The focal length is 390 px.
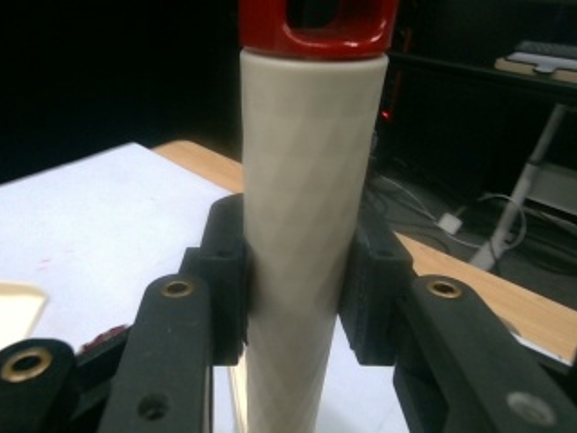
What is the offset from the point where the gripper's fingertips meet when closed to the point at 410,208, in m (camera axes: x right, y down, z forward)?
(0.558, -0.044, 1.744)

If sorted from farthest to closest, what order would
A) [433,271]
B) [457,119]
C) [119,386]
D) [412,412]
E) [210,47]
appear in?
1. [457,119]
2. [210,47]
3. [433,271]
4. [412,412]
5. [119,386]

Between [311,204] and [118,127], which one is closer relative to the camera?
[311,204]

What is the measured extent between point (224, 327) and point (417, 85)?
187.9 cm

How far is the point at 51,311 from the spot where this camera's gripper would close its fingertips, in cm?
29.7

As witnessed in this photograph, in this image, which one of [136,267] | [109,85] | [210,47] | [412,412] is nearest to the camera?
[412,412]

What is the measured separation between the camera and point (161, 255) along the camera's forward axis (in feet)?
1.285

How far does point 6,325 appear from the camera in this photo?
11.81 inches

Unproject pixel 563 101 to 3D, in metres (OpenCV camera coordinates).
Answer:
(0.585, -0.245, 0.880)

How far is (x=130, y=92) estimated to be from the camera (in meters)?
1.195

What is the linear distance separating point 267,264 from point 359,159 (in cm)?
2.8

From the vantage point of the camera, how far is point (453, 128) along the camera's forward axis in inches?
65.88

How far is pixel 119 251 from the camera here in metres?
0.391

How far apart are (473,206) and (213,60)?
1.197m

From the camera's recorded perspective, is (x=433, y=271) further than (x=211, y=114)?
No

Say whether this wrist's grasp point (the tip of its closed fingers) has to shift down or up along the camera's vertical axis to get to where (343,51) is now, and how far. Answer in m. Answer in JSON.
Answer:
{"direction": "up", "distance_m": 0.032}

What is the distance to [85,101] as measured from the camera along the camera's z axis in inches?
41.88

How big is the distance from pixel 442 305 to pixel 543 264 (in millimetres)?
1794

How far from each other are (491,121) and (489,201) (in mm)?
315

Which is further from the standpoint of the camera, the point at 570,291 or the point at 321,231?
the point at 570,291

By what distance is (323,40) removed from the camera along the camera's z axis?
62mm

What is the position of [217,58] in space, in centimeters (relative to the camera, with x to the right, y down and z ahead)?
(-25.8, -57.1, 140.0)

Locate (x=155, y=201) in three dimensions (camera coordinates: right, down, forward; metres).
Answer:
(-0.164, -0.019, 0.474)

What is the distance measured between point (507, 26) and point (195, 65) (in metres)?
1.163

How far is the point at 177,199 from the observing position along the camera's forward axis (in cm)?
48.4

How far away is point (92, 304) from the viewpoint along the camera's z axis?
1.077 feet

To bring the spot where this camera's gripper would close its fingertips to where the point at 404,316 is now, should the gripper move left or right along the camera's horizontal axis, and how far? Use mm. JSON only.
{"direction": "right", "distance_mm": 22}
